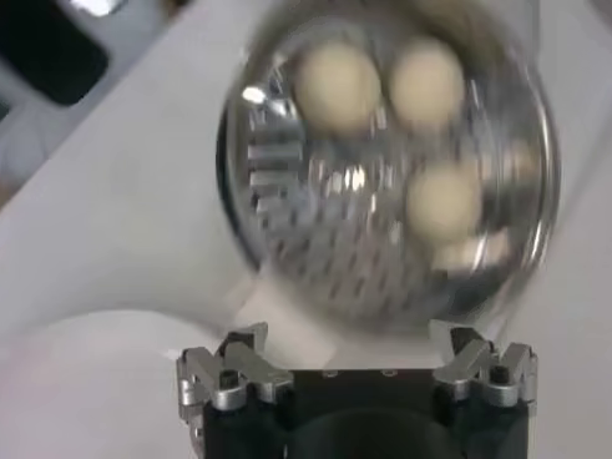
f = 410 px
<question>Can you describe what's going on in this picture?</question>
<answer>A gripper is above a white surface, facing a round, shiny metal container with pale, rounded items in it. A large white rounded shape is at the lower left, and a dark object is in the upper left corner. The picture is quite blurry, as if the camera was moving.</answer>
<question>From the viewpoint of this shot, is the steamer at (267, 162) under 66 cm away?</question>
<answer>yes</answer>
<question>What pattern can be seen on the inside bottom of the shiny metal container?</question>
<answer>Rows of small holes or slots</answer>
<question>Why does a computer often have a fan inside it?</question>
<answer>The fan moves air over hot parts such as the processor so they don't overheat.</answer>
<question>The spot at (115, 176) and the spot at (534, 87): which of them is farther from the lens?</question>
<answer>the spot at (115, 176)</answer>
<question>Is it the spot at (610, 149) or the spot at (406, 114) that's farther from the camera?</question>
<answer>the spot at (610, 149)</answer>
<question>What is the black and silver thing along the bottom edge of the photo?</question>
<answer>It looks like the robot's or hand-held tool's gripper, with metal jaws on both sides.</answer>
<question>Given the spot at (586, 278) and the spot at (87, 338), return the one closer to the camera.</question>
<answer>the spot at (87, 338)</answer>
